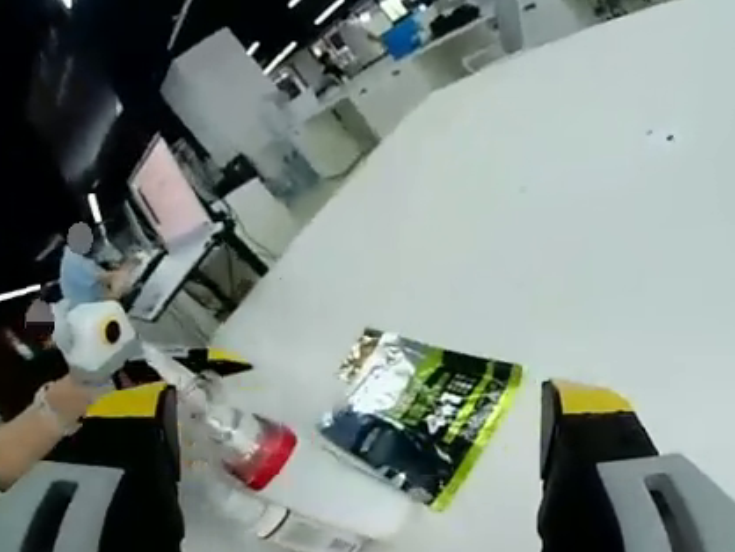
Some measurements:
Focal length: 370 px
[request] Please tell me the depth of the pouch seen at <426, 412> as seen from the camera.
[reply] 27.4cm.
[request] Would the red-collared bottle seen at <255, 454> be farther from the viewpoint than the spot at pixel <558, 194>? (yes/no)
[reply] No.
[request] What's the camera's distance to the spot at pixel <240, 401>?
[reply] 45.6cm.
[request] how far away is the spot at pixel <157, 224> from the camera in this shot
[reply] 90.5cm.
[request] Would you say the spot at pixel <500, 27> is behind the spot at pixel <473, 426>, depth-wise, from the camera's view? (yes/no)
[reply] Yes.
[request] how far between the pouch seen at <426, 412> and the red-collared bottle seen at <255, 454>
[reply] 15.6cm.
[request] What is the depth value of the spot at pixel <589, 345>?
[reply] 22.3cm.
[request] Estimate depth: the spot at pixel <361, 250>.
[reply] 56.4cm.
